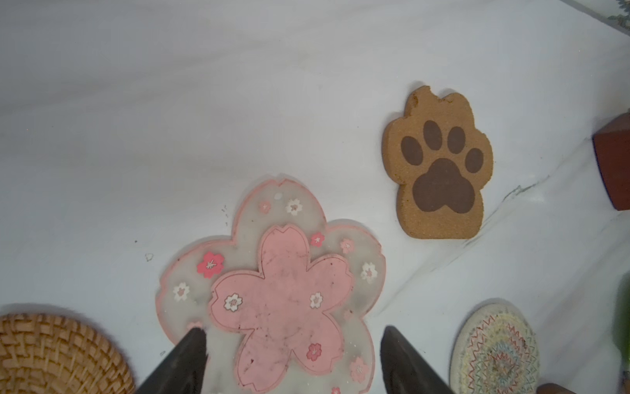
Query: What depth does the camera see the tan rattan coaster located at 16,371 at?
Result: 118 mm.
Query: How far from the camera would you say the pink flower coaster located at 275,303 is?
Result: 173 mm.
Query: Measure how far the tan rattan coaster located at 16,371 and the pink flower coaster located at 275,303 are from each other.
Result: 132 mm.
